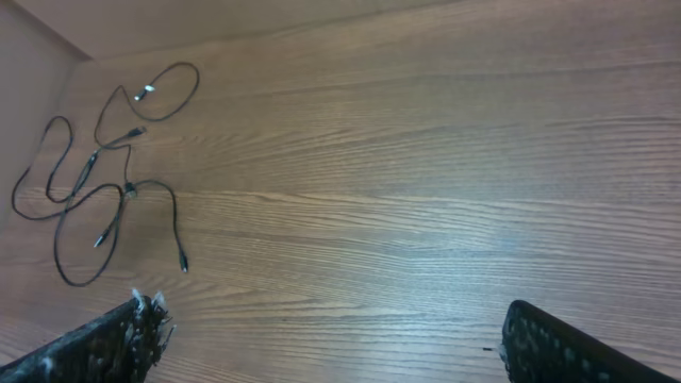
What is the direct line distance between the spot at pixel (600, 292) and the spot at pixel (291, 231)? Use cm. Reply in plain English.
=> Roughly 42.3 cm in a straight line.
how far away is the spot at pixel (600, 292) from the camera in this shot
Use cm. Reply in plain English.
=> Approximately 40.4 cm.
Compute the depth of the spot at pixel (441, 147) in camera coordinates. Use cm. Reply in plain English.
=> I'd say 53.1 cm.
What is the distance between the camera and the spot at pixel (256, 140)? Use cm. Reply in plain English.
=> It's roughly 65.5 cm from the lens.
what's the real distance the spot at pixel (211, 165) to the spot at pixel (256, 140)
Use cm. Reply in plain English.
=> approx 10.5 cm
